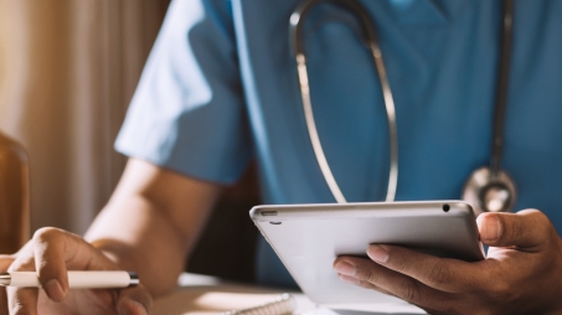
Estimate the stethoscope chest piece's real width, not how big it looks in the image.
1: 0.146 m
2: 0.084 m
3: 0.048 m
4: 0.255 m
3
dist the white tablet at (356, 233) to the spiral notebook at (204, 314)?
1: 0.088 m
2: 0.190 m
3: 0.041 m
2
